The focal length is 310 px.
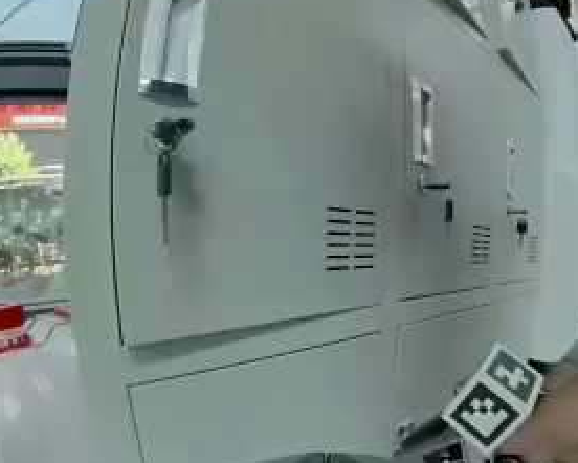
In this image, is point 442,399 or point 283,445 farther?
point 442,399

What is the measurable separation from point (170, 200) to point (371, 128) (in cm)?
21.7

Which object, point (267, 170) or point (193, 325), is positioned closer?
point (193, 325)

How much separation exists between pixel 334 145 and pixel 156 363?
239 millimetres

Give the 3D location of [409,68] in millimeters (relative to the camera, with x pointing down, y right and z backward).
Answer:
(-207, 143, -368)

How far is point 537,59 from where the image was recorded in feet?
2.267

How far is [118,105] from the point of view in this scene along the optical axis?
0.199 metres

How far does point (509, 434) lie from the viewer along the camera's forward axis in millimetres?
208

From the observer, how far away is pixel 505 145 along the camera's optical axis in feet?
1.764

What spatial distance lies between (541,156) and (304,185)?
0.751m

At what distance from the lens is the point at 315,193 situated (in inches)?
11.25

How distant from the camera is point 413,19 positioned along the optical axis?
0.381 m

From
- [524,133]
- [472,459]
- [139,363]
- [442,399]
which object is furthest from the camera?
[524,133]

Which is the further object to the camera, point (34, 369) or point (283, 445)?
point (34, 369)

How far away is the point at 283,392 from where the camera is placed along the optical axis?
10.32 inches

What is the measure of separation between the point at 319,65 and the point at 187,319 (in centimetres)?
25.1

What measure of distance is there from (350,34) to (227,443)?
1.354ft

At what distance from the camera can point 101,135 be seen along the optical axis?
0.637 feet

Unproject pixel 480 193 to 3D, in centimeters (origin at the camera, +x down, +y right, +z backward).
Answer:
(-7.2, 30.9, -47.0)

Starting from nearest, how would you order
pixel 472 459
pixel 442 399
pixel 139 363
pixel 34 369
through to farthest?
1. pixel 139 363
2. pixel 472 459
3. pixel 34 369
4. pixel 442 399

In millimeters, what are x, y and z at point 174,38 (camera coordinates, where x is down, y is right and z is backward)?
(-143, -83, -219)

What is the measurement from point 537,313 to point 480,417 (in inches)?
26.01

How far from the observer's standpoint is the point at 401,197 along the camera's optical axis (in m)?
0.353
